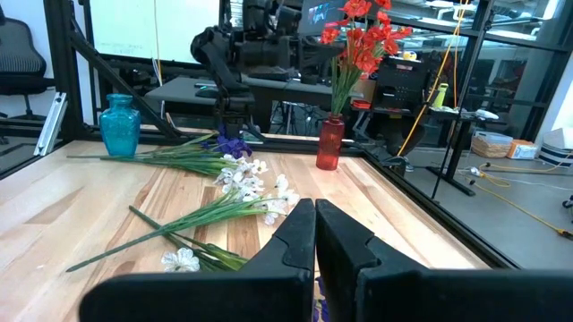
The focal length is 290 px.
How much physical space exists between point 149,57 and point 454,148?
3418mm

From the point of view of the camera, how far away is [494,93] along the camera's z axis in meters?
4.425

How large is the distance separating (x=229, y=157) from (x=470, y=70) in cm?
394.8

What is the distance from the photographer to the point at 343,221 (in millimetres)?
83

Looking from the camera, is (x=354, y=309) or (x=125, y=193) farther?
(x=125, y=193)

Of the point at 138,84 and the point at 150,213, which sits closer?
the point at 150,213

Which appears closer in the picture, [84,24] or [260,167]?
[260,167]

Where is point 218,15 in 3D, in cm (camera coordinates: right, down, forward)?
(-74.4, -148.6, 293.2)

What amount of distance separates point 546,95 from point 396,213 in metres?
5.527

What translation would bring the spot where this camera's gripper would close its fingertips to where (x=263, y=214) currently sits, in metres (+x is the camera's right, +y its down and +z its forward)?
(-0.056, 0.066, 0.360)

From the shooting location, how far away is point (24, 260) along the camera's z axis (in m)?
0.311

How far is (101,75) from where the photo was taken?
64.2 centimetres

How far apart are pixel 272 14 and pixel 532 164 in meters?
5.166

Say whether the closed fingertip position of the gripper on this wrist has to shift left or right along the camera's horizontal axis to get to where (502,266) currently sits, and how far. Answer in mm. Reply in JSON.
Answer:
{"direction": "right", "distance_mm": 277}

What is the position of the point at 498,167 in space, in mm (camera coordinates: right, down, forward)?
(2810, 82, 3919)

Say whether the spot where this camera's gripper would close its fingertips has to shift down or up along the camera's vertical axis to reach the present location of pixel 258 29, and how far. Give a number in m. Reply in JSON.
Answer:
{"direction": "up", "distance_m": 0.288}

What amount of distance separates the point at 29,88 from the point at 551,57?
675.9cm

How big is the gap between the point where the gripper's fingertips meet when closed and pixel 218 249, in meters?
0.277

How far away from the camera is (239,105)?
2.257ft

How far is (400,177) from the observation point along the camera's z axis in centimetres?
66.0

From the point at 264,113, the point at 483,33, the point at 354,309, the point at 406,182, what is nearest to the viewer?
the point at 354,309

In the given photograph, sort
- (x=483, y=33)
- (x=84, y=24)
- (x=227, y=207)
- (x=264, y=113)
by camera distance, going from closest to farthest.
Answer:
(x=227, y=207)
(x=264, y=113)
(x=84, y=24)
(x=483, y=33)

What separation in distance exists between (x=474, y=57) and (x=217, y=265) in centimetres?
422.0

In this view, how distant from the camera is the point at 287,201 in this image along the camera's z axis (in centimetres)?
50.7

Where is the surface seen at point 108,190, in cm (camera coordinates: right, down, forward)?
(-30.1, 4.8, 47.2)

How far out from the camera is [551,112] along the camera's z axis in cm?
441.3

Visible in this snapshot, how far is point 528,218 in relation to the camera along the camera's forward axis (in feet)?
8.465
